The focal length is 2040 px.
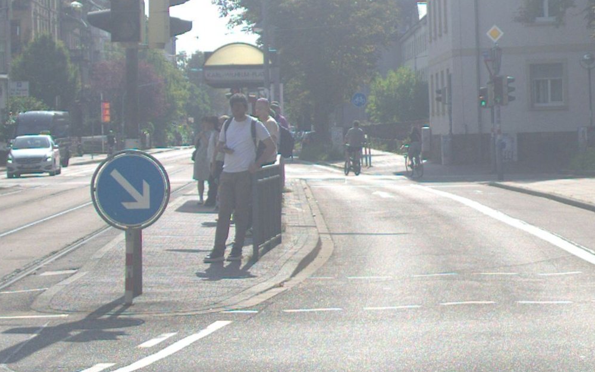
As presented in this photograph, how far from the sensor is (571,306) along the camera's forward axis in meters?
17.2

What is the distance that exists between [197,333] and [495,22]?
58545 millimetres

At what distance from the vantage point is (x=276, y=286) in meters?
19.1

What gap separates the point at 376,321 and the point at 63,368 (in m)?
3.45

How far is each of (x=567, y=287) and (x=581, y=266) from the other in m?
2.72

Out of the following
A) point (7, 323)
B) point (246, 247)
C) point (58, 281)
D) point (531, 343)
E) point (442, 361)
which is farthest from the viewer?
point (246, 247)

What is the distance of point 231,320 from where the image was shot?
16.2 m

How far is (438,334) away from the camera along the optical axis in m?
14.8

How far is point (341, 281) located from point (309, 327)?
479cm

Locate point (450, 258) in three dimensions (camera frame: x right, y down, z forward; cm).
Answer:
(177, 83, 2352)

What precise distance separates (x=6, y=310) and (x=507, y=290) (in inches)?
182

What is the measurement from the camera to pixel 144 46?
17.6 meters

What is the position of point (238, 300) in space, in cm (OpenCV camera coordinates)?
(-50, 97, 1743)

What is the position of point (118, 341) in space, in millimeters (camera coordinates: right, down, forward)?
(-1278, 1106, 14686)

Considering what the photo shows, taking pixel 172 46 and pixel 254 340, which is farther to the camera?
pixel 172 46

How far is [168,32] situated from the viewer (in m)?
17.9

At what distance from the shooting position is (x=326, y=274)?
2128cm

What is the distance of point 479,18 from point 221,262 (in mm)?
52196

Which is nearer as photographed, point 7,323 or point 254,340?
point 254,340

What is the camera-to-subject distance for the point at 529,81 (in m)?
72.4

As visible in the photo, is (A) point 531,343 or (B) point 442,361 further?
(A) point 531,343

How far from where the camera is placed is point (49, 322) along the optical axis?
16.1 meters

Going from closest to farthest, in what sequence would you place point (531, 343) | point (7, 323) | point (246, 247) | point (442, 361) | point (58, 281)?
point (442, 361) → point (531, 343) → point (7, 323) → point (58, 281) → point (246, 247)
